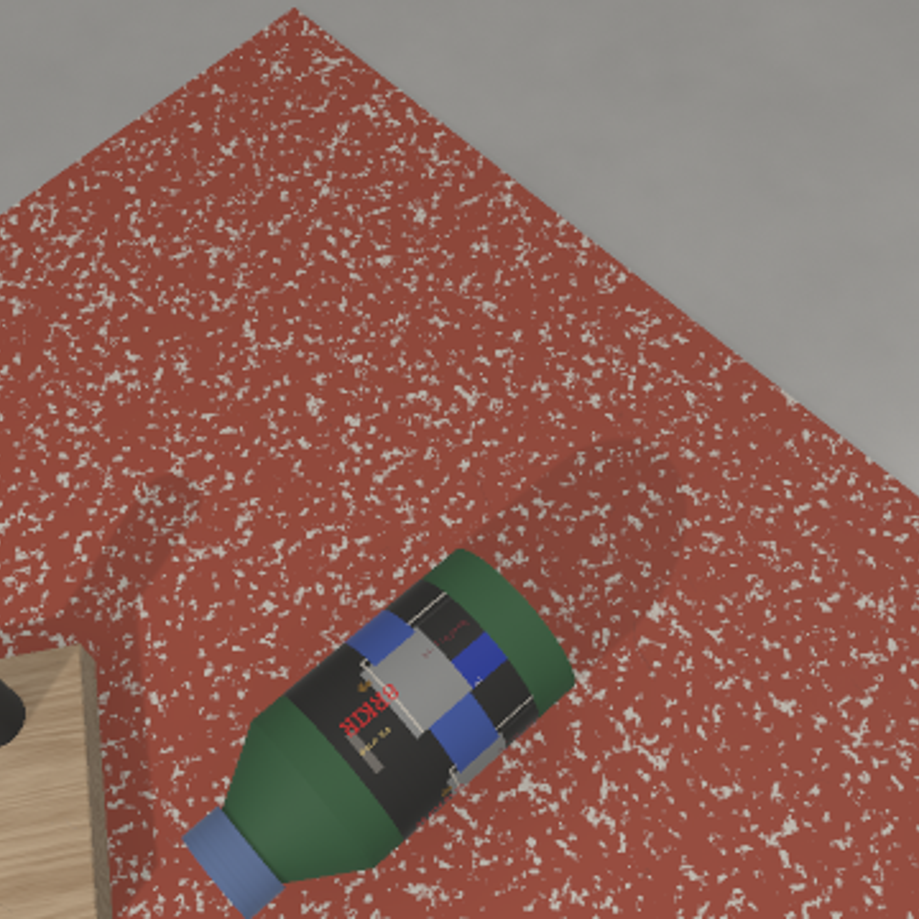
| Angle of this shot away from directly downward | 26 degrees |
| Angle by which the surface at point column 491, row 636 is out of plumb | 76 degrees |
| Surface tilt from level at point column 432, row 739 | 37 degrees |
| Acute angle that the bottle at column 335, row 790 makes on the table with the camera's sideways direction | 42 degrees |
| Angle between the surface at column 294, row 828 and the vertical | 50 degrees |
